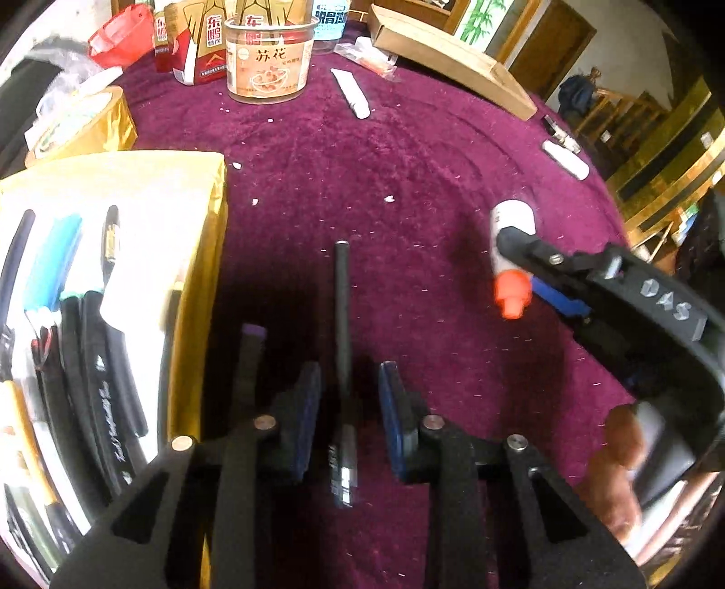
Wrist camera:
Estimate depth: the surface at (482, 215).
About 207 mm.
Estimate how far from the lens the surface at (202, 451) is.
65 mm, roughly.
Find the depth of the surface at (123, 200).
About 129 mm from the camera.
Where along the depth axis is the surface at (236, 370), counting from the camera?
The depth is 116 mm.
